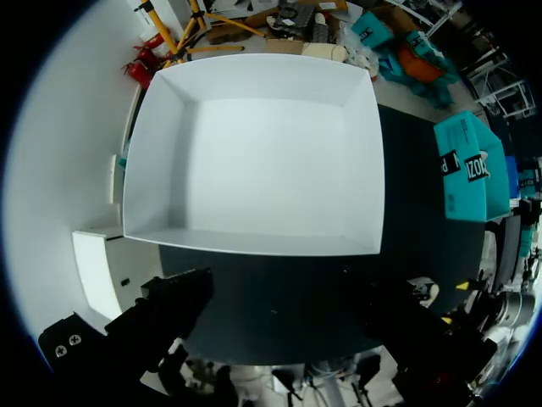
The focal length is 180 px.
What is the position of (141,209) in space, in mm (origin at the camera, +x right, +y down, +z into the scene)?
(-231, 3, 244)

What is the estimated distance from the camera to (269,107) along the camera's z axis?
341 millimetres

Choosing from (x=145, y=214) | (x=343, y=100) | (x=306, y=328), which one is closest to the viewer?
(x=145, y=214)

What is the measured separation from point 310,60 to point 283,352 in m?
0.618

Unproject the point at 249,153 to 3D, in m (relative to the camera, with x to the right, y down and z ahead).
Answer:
(-0.052, -0.109, 0.342)

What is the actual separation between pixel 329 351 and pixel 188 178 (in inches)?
21.78

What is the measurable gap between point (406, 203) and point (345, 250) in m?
0.259

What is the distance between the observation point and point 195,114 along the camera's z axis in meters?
0.339

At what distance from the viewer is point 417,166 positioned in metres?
0.348

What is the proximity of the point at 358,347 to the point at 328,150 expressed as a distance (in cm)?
52.7

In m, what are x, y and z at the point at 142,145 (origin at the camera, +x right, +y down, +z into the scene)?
(-0.225, -0.106, 0.227)

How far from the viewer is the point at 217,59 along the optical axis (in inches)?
8.04

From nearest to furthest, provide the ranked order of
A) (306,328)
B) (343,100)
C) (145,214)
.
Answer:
(145,214) < (343,100) < (306,328)

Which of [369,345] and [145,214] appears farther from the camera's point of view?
[369,345]

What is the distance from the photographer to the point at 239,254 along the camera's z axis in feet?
1.131

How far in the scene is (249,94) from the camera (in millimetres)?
325

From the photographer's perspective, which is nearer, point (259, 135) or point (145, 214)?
point (145, 214)

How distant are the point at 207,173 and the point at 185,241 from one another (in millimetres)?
163

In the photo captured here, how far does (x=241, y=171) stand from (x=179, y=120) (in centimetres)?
20.1

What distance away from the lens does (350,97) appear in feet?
0.951

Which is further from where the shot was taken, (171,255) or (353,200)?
(171,255)

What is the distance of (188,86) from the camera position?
0.270 meters

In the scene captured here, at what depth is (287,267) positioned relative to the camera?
34.6 cm
